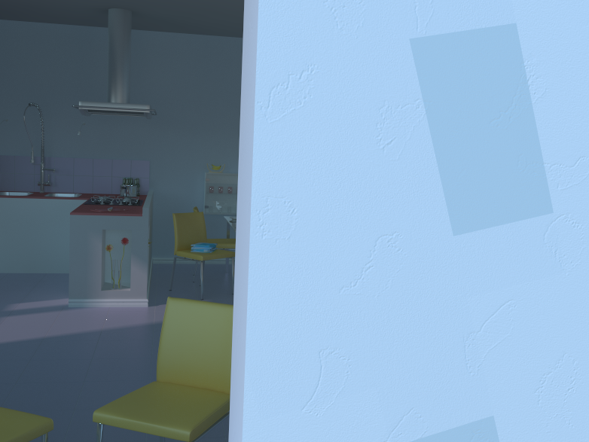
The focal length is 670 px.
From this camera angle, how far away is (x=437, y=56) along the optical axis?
41.1 inches

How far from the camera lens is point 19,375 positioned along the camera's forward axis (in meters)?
3.76

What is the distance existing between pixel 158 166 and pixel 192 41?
4.61ft

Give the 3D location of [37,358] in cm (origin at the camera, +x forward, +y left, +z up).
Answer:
(404, 154, -83)

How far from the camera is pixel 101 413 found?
7.73ft

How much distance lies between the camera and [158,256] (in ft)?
24.1

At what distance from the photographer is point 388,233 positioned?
1.06 metres

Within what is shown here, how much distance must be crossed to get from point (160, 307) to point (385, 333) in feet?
14.9

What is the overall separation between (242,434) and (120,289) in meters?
4.55

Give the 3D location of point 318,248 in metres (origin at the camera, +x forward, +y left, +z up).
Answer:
(1.04, -0.04, -0.04)

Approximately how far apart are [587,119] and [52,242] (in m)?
6.16

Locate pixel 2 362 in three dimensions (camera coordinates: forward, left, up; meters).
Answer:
(3.95, 1.71, -0.83)

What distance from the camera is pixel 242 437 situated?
1056 mm

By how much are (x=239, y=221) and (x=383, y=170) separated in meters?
0.27

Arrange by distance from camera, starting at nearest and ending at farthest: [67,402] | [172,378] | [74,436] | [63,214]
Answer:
[172,378] < [74,436] < [67,402] < [63,214]

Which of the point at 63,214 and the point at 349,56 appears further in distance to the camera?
the point at 63,214

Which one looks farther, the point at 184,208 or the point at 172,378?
the point at 184,208

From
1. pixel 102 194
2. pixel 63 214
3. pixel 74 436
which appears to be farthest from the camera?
pixel 102 194

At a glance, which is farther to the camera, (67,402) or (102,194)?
(102,194)

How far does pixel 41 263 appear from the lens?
258 inches

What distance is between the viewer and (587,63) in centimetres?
109

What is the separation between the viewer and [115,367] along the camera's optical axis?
3958 mm

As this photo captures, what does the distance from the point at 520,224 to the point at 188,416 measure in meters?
1.59
